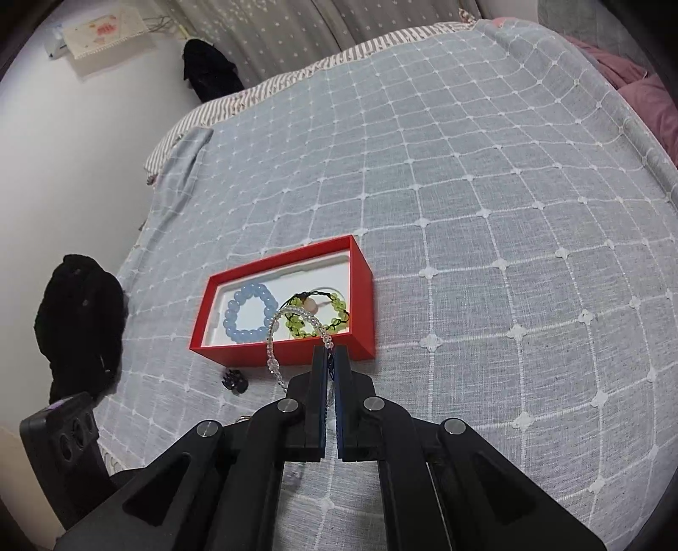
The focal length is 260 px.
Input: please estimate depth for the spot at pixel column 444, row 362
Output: 18.2 cm
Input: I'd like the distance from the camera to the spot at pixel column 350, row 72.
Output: 56.6 cm
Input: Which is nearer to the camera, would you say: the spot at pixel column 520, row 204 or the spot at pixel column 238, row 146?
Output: the spot at pixel column 520, row 204
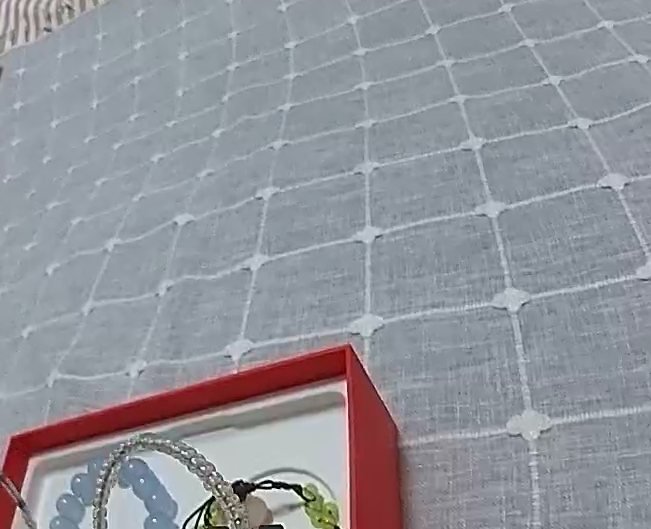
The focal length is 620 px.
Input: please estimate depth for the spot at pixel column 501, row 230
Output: 32.1 cm
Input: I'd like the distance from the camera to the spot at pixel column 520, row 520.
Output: 20.3 cm
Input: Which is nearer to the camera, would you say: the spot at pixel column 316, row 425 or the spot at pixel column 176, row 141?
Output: the spot at pixel column 316, row 425
